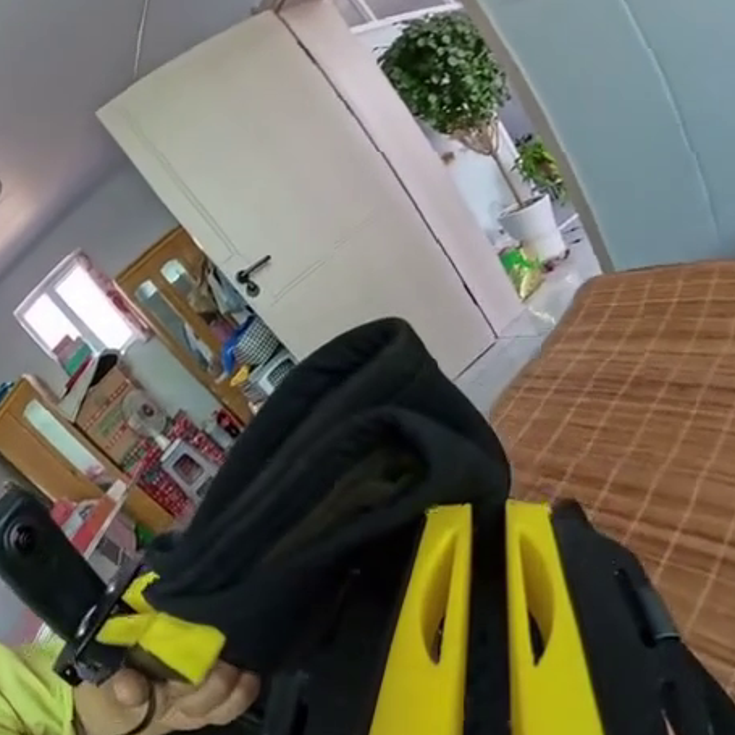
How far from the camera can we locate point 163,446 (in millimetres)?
4114

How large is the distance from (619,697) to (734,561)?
1.468 ft

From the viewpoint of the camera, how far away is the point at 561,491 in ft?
1.876

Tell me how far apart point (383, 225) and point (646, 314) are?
1.790 metres

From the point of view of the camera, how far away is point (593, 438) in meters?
0.619

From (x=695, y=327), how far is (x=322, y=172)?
6.479 feet

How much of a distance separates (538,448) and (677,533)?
30.0 cm

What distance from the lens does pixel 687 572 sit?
350 millimetres

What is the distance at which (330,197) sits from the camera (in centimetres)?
227.4

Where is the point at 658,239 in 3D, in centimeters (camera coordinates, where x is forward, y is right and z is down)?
(144.6, 100.0, -54.3)

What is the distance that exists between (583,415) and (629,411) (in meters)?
0.079

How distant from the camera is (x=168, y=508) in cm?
404.2

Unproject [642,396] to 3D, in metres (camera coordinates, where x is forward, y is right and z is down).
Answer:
(0.623, 0.422, 0.023)

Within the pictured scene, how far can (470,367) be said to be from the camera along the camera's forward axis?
100.68 inches

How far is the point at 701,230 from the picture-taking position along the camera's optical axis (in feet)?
4.196

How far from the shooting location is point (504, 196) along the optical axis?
3428 millimetres

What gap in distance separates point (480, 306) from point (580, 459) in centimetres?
215.7

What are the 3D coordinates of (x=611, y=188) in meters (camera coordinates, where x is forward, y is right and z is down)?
(1.483, 0.815, -0.712)
